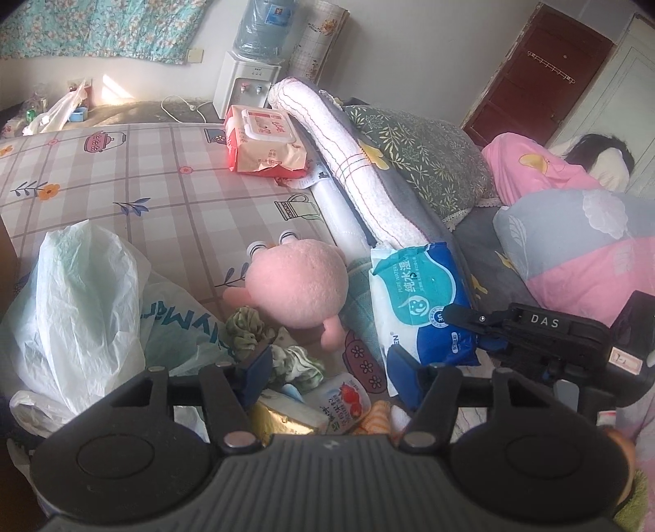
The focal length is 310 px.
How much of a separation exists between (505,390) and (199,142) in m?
0.52

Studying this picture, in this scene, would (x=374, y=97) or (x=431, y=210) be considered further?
(x=374, y=97)

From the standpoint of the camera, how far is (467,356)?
0.823 ft

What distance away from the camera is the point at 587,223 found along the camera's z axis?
1.189 feet

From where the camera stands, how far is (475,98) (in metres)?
2.21

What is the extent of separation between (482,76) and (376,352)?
2.84 m

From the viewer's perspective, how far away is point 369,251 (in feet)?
1.25

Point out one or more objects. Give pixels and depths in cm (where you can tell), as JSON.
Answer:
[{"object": "water dispenser", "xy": [250, 82]}, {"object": "dark red door", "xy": [540, 78], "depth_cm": 166.4}, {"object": "leaf-patterned pillow", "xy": [418, 160], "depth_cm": 47.3}, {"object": "bed", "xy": [123, 172], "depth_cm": 34.3}]

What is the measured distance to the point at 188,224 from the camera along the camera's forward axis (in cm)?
33.4

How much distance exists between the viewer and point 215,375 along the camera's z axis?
3.49 inches

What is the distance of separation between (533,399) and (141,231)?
0.37 metres

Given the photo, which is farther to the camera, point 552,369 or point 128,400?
point 552,369

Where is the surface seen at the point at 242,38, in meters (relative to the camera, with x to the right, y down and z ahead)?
(-0.448, -1.221, 1.141)

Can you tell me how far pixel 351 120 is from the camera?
0.46m

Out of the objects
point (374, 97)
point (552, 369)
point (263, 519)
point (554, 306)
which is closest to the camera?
point (263, 519)

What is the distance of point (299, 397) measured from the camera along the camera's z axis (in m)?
0.20

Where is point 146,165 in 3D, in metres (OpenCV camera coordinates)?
(-0.270, -0.168, 0.367)

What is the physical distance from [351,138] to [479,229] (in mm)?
301
